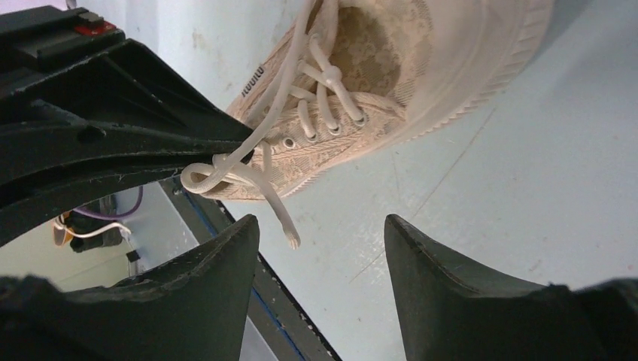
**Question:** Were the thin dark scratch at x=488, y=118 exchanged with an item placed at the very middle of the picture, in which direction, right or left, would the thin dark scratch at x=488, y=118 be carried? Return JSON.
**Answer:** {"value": "left"}

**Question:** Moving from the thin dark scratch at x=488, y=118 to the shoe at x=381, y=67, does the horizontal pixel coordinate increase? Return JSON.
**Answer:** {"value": "no"}

